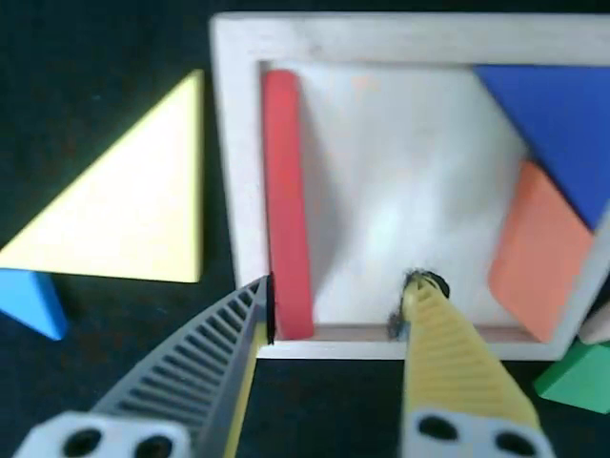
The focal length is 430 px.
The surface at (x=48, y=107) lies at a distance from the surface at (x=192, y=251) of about 5.6 centimetres.
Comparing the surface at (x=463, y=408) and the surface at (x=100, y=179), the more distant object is the surface at (x=100, y=179).
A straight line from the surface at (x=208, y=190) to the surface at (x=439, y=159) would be 6.7 centimetres long.
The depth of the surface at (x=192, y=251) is 13.8 centimetres.
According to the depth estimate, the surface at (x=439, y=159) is 11.9 centimetres from the camera.
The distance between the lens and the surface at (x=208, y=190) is 12.9 centimetres.
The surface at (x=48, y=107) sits 11.6 centimetres from the camera.
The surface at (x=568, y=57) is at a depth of 9.9 centimetres.
